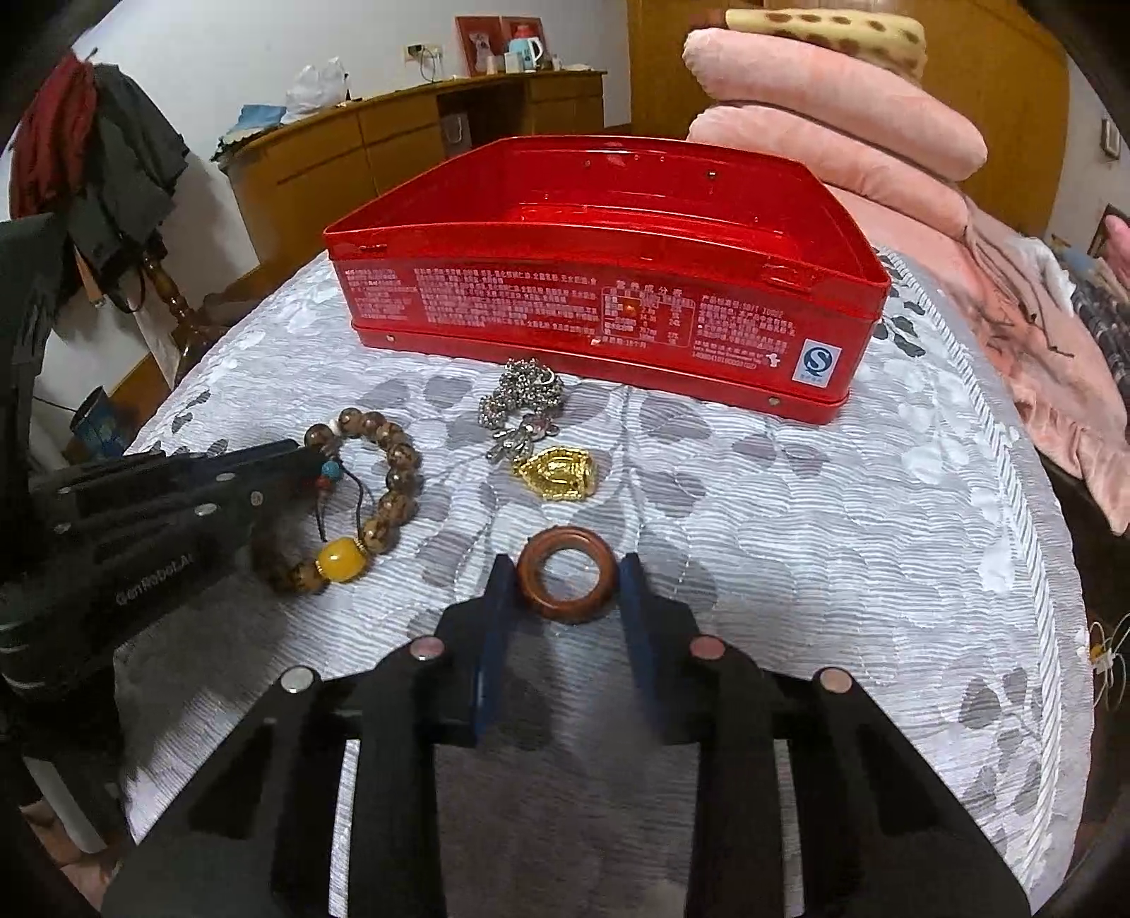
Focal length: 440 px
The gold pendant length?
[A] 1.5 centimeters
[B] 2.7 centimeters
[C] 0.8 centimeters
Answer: [B] 2.7 centimeters
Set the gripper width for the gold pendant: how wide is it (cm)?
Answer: 1.8 centimeters
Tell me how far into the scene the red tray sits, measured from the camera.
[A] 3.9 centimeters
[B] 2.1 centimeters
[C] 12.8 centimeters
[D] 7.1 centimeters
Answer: [C] 12.8 centimeters
